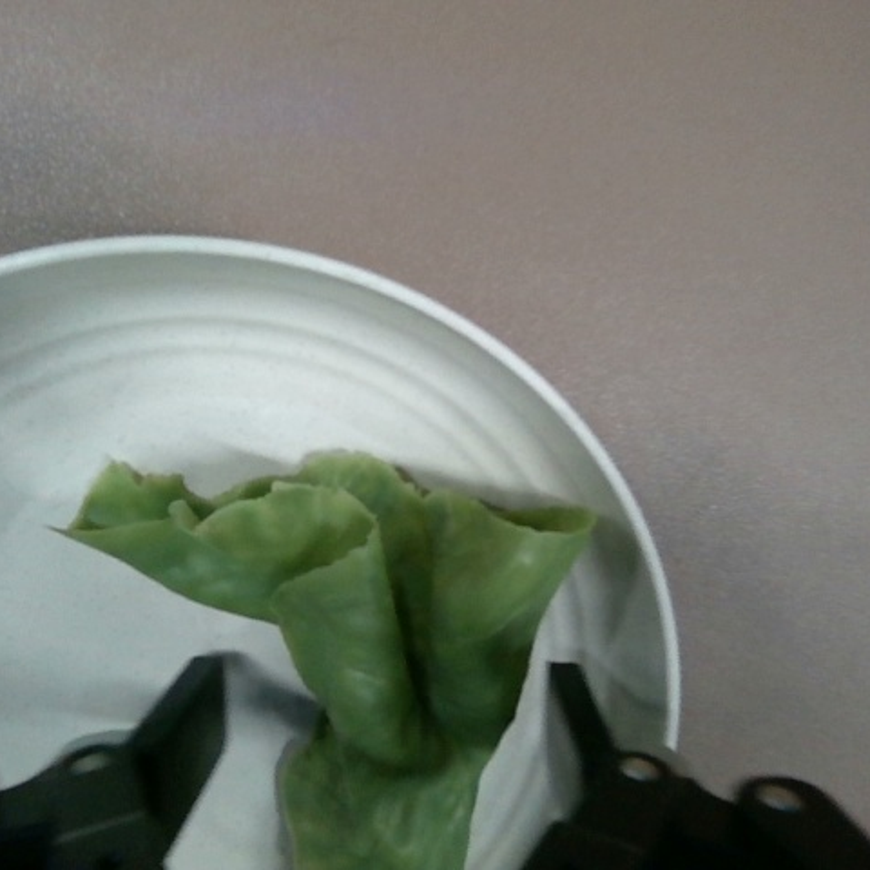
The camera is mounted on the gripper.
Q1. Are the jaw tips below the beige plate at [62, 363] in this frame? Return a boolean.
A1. True

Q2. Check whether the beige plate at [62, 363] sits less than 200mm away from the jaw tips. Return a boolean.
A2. True

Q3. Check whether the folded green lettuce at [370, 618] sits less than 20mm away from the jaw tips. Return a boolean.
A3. False

